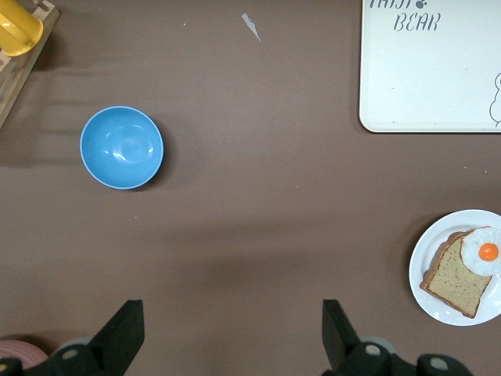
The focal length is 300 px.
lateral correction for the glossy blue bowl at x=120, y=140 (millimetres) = left by 220
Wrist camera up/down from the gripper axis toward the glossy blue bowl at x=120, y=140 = up
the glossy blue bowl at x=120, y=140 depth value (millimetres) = 525
